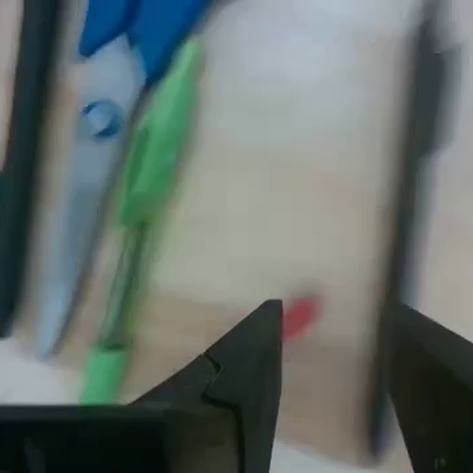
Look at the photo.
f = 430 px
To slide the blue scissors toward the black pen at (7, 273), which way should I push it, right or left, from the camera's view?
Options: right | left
left
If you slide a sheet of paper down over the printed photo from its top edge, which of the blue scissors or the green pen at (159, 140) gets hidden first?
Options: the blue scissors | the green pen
the blue scissors
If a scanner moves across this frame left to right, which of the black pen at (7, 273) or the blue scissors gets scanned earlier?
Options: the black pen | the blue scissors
the black pen
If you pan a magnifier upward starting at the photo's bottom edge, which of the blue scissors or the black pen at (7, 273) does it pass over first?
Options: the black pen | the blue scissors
the black pen
